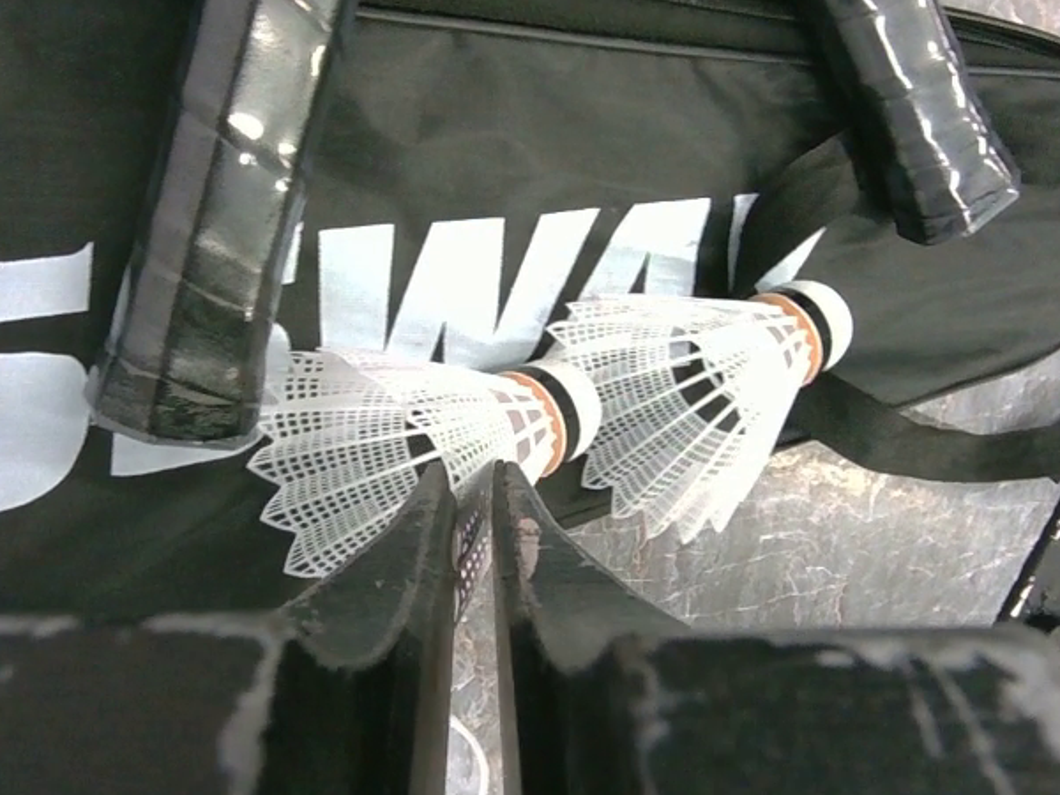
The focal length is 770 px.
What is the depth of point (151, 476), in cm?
16.5
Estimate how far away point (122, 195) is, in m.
0.151
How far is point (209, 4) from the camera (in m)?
0.121
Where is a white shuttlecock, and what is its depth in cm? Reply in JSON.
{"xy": [698, 364], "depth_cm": 18.3}
